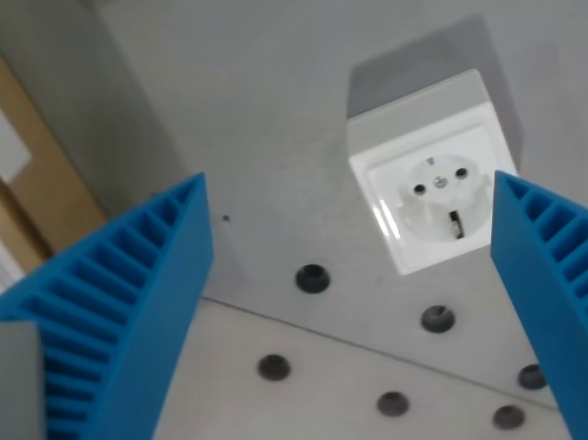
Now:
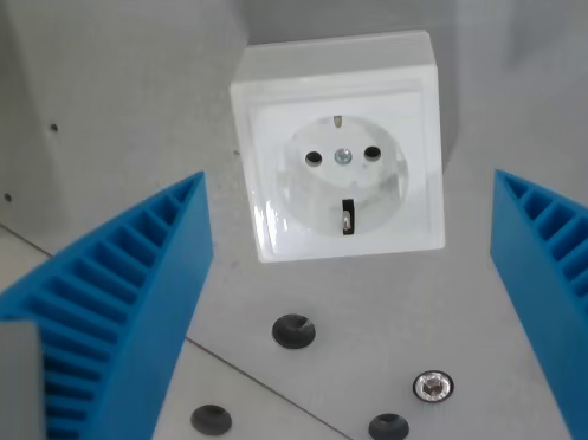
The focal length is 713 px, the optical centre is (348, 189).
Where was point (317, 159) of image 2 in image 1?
[422, 188]
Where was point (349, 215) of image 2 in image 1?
[457, 223]
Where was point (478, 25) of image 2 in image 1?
[514, 53]
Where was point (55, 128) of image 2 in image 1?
[225, 216]
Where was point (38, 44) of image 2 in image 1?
[201, 162]
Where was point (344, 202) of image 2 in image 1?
[451, 214]
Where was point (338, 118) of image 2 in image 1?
[431, 159]
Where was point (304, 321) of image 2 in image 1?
[443, 309]
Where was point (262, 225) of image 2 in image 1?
[394, 248]
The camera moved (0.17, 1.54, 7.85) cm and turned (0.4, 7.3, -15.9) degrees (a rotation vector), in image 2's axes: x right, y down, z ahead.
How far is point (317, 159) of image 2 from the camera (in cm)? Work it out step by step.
Same point in image 1: (422, 188)
Lens distortion: small
With the camera's turn undone = (422, 188) rotated by (-0.4, -7.3, 15.9) degrees = (329, 201)
Parallax in y = 201 - 159 = 42 px
Pixels from centre = 201 - 189 = 12 px
Depth = (focal length * move down - pixels from centre * move ahead) / parallax = (713 * 1.54 - 12 * 7.85) / 42 = (1098.02 - 94.2) / 42 = 1003.82 / 42 = 23.9 cm
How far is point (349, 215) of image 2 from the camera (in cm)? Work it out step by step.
Same point in image 1: (457, 223)
Lens distortion: small
With the camera's turn undone = (457, 223) rotated by (-0.4, -7.3, 15.9) degrees = (353, 243)
Parallax in y = 243 - 215 = 28 px
Pixels from centre = 243 - 189 = 54 px
Depth = (focal length * move down - pixels from centre * move ahead) / parallax = (713 * 1.54 - 54 * 7.85) / 28 = (1098.02 - 423.9) / 28 = 674.12 / 28 = 24.1 cm
